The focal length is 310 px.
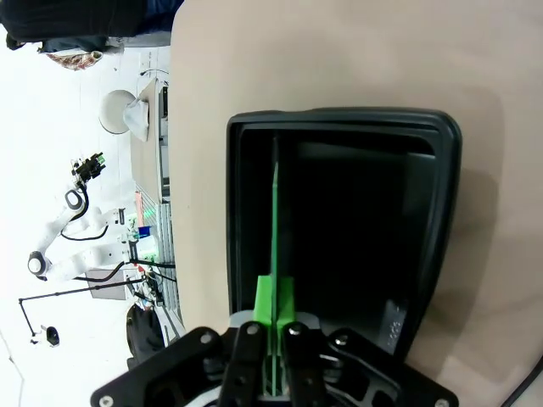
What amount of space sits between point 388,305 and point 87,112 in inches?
119.22

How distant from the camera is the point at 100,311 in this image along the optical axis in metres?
2.45

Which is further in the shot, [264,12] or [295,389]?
[264,12]

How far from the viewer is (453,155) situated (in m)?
0.08

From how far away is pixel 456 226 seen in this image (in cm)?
10.5

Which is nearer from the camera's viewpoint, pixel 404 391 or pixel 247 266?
pixel 404 391

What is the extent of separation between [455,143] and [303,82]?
120 millimetres

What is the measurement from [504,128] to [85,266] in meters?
1.64

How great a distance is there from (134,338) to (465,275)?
177.7 centimetres

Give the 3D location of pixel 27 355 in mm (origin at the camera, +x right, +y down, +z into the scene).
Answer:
(-2482, 1479, 2099)

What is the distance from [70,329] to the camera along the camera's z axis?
232.3cm

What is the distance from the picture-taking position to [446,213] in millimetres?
85

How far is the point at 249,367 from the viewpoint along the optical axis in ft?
0.28

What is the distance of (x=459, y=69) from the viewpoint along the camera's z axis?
0.09 meters

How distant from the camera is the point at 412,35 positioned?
0.11 m

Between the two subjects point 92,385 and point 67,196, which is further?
point 92,385

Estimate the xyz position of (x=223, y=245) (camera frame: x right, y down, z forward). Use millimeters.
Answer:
(-51, 37, 319)

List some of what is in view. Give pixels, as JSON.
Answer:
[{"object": "black tray", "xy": [425, 220]}, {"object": "board", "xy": [276, 222]}]
